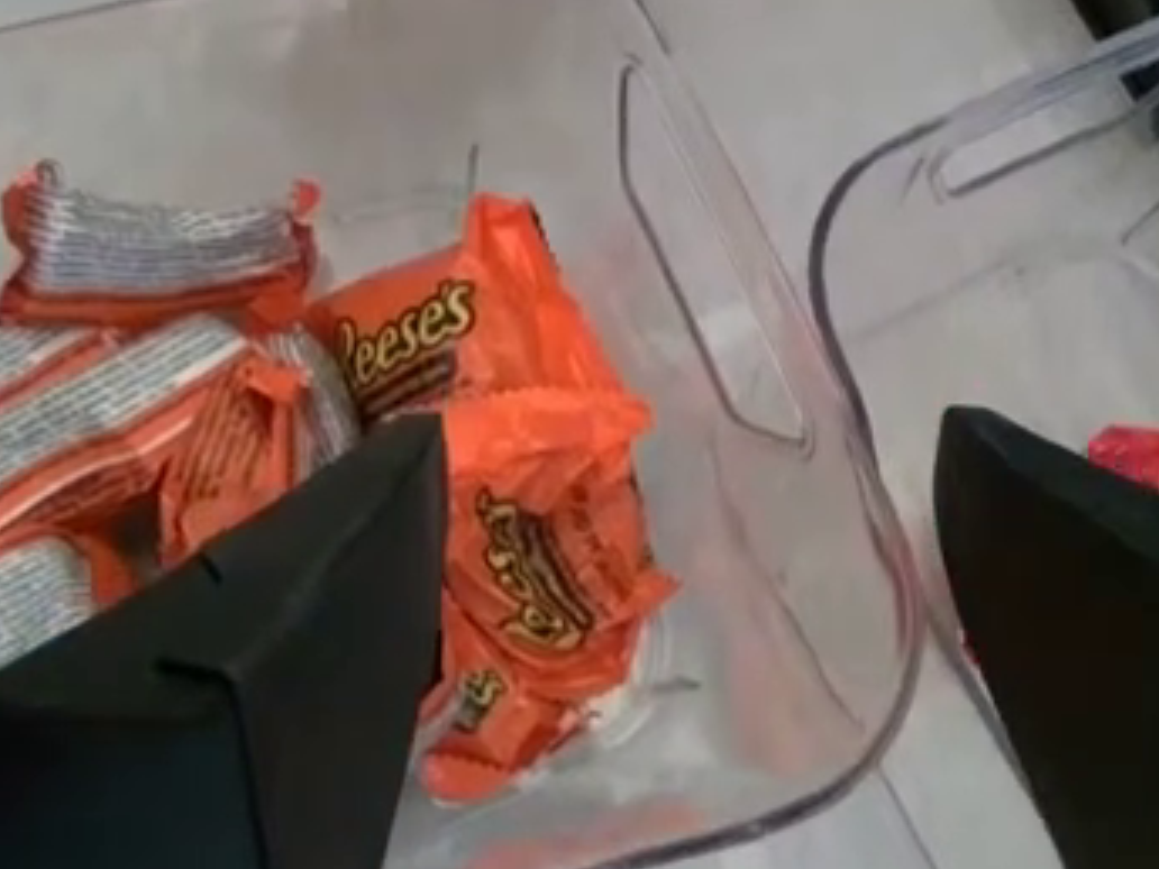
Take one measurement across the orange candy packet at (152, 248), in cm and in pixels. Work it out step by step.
Actual size: about 6.3 cm
Endpoints: (12, 241), (314, 258)
Apparent size = sqrt((314 - 12)^2 + (258 - 241)^2) = 302 px
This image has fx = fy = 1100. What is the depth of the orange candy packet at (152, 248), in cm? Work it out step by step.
Distance = focal length * actual size / apparent size = 1100 * 6.3 / 302 = 22.9 cm
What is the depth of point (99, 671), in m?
0.059
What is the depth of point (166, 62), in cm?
29.3
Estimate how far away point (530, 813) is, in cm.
23.3
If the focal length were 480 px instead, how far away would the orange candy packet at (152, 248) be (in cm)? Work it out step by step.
Distance = focal length * actual size / apparent size = 480 * 6.3 / 302 = 10.0 cm
